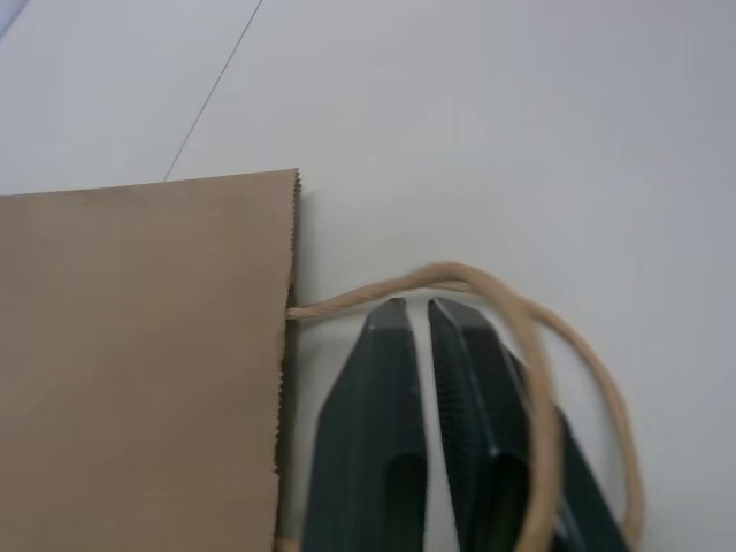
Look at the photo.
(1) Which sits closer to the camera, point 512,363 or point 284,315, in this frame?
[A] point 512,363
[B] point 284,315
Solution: [A]
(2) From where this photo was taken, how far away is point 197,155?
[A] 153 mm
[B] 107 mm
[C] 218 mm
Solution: [C]
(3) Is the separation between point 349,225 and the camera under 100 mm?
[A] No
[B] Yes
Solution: [A]
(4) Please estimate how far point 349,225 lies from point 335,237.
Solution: 6 mm
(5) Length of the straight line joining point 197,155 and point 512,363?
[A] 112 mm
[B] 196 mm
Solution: [B]
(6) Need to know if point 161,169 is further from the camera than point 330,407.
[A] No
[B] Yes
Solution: [B]
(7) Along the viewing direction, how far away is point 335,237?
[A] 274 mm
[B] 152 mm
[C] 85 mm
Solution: [B]
